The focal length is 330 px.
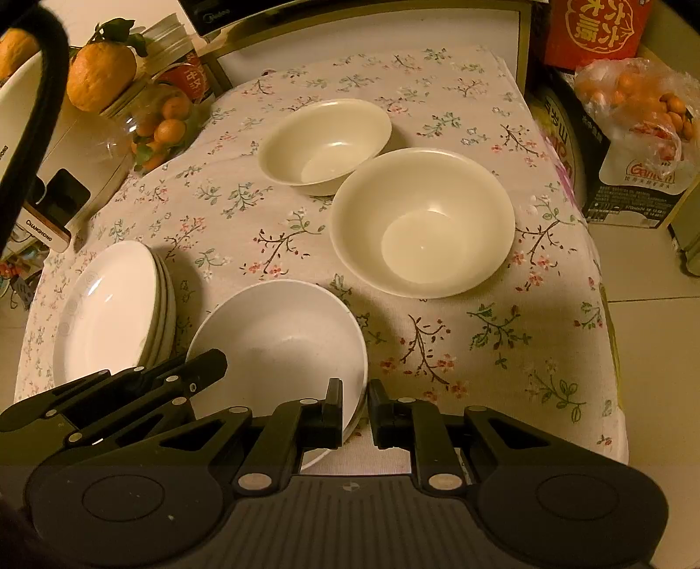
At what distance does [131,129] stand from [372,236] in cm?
38.7

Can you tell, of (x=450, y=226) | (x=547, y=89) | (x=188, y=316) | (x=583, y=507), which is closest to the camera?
(x=583, y=507)

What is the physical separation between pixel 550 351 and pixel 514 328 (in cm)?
3.0

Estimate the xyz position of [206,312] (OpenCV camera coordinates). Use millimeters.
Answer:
(-123, 4, 256)

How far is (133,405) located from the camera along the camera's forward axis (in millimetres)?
112

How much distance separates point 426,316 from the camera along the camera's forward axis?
213 mm

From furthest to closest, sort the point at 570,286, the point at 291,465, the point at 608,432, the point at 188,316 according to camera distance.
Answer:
the point at 188,316 > the point at 570,286 > the point at 608,432 > the point at 291,465

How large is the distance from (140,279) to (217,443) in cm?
25.6

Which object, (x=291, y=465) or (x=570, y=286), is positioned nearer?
(x=291, y=465)

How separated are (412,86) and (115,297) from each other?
0.410 meters

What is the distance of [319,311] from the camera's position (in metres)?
0.179

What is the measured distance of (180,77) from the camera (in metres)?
0.342

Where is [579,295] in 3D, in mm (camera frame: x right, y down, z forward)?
(163, -8, 190)

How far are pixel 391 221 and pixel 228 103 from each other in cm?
34.7

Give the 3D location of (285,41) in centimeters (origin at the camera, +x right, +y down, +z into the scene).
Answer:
(-10.3, -40.8, 36.6)

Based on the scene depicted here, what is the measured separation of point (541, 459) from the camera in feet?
0.185

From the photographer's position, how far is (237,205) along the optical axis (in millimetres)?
296

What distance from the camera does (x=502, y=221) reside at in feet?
0.619

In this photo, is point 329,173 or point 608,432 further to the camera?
point 329,173

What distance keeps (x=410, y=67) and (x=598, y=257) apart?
0.333 m

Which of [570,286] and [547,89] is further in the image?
[547,89]

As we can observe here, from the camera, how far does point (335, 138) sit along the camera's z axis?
0.941 feet

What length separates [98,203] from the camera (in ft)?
1.231
